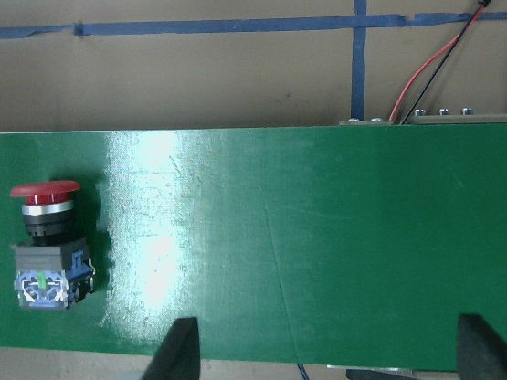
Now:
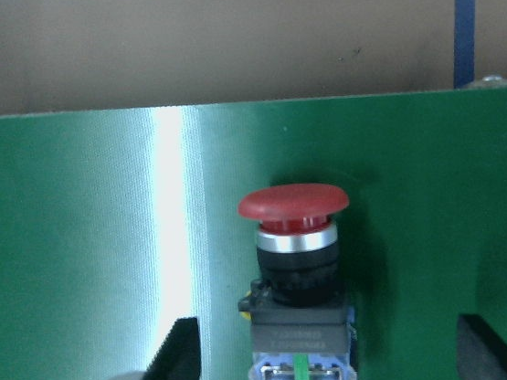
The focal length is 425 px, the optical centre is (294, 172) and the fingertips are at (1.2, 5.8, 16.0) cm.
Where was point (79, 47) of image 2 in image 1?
[96, 84]
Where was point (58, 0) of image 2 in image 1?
[83, 51]
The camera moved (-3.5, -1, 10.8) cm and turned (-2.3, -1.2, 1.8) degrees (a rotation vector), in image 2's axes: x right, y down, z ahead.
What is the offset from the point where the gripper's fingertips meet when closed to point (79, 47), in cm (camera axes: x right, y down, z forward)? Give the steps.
Same point in image 1: (96, 84)
Lens distortion: small
With the camera's turn undone = (96, 84) rotated by (2.3, 1.2, -1.8) degrees = (102, 73)
Disparity in y = 73 − 47 = 26 px
Pixels from centre = 73 − 172 = -99 px
Depth = (focal length × move down − pixels from centre × move ahead) / disparity = (425 × (-1) − (-99) × 10.8) / 26 = (-425 − (-1069.2)) / 26 = 644.2 / 26 = 24.8 cm
Right of the camera = (x − centre x) × depth / focal length = (79 − 294) × 24.8 / 425 = -12.5 cm
Down from the camera = (y − centre y) × depth / focal length = (47 − 172) × 24.8 / 425 = -7.3 cm
Offset = (right, down, depth) − fingertips = (-12.5, -7.3, 24.8) − (1.2, 5.8, 16.0) = (-13.7, -13.1, 8.8) cm
Between the fingers? no
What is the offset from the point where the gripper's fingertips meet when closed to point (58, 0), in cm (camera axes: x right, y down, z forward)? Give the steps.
Same point in image 1: (83, 51)
Lens distortion: small
With the camera's turn undone = (83, 51) rotated by (2.3, 1.2, -1.8) degrees = (88, 40)
Disparity in y = 40 − 0 = 40 px
Pixels from centre = 40 − 172 = -132 px
Depth = (focal length × move down − pixels from centre × move ahead) / disparity = (425 × (-1) − (-132) × 10.8) / 40 = (-425 − (-1425.6)) / 40 = 1000.6 / 40 = 25.0 cm
Right of the camera = (x − centre x) × depth / focal length = (58 − 294) × 25.0 / 425 = -13.9 cm
Down from the camera = (y − centre y) × depth / focal length = (0 − 172) × 25.0 / 425 = -10.1 cm
Offset = (right, down, depth) − fingertips = (-13.9, -10.1, 25.0) − (1.2, 5.8, 16.0) = (-15.1, -15.9, 9.0) cm
Between the fingers? no
